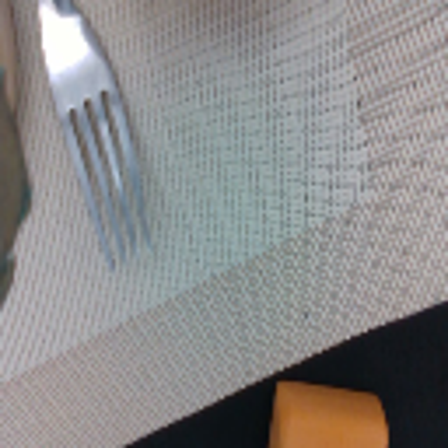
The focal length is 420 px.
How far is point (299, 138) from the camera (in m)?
0.179
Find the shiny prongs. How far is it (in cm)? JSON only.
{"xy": [96, 148], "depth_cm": 18.6}
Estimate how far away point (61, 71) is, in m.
0.180
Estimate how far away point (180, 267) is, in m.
0.194
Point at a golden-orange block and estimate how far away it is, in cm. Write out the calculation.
Pixel: (327, 418)
Edge pixels: (274, 414), (383, 414)
Apparent size = 383 − 274 = 109 px
True size ≈ 4.5 cm
Depth = focal length × true size ÷ apparent size = 420 × 4.5 ÷ 109 = 17.3 cm
